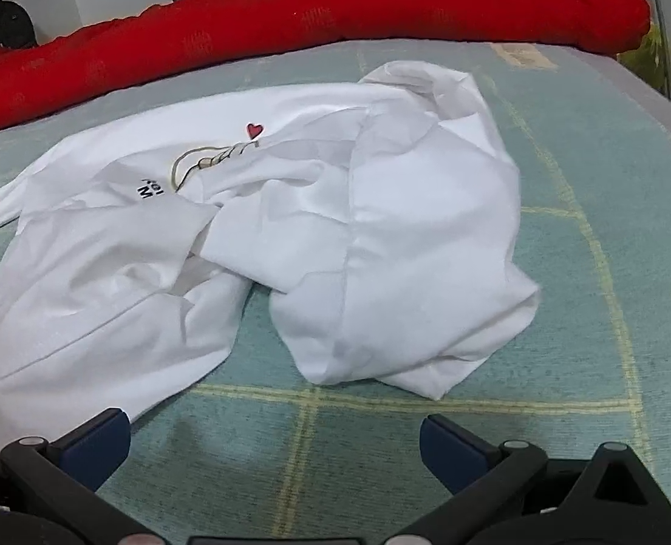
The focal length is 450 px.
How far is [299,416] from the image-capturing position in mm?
186

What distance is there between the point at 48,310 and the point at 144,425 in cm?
6.9

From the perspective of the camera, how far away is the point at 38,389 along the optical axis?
0.16m

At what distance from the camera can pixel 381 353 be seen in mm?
166

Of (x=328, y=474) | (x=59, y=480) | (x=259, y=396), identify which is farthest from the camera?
(x=259, y=396)

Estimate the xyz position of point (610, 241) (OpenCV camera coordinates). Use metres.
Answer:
(0.179, -0.023, 0.254)

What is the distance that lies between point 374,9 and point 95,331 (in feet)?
2.12

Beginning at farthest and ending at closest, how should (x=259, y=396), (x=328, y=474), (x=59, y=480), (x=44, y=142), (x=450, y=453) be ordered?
(x=44, y=142), (x=259, y=396), (x=328, y=474), (x=450, y=453), (x=59, y=480)

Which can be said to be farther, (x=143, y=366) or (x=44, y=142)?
(x=44, y=142)

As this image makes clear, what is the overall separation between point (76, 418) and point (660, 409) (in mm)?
265

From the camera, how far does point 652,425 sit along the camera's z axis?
0.16 m

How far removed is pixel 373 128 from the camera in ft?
0.78

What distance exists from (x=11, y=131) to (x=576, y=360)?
927 mm

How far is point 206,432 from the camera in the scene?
18.1 centimetres

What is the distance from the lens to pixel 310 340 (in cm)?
18.6

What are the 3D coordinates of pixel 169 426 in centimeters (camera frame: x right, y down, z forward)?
(-7.3, 6.8, 18.4)

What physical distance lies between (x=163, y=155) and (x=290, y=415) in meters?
0.28

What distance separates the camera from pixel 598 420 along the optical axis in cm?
16.8

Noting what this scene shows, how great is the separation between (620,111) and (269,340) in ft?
1.55

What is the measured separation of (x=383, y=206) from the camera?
19.9cm

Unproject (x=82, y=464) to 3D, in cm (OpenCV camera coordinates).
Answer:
(-5.8, 4.4, 8.6)

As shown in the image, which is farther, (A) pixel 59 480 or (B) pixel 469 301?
(B) pixel 469 301
